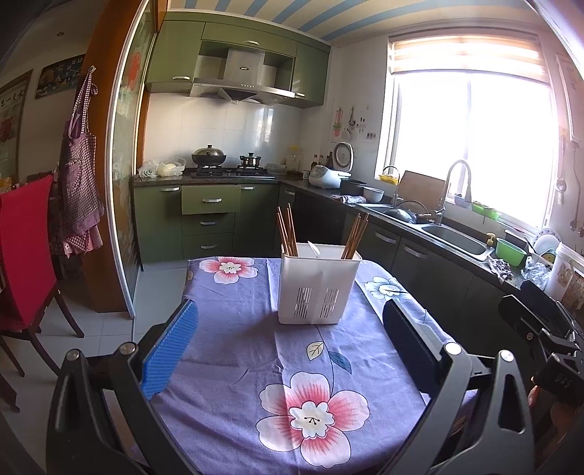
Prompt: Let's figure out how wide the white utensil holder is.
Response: Approximately 13.9 cm.

